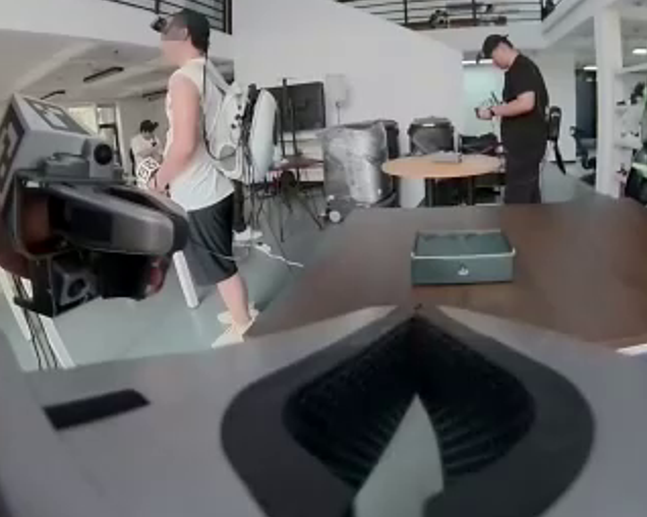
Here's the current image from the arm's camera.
**Give me the range from the camera to the spot at x=562, y=41. Use cm.**
310

**Does the spot at x=556, y=245 appear deeper in the image than the spot at x=462, y=19? Return a boolean.**
False

**depth from camera for the spot at x=379, y=96
Use cm.**
389

**Tell me the distance from the camera to the spot at x=338, y=7. Use cm.**
362

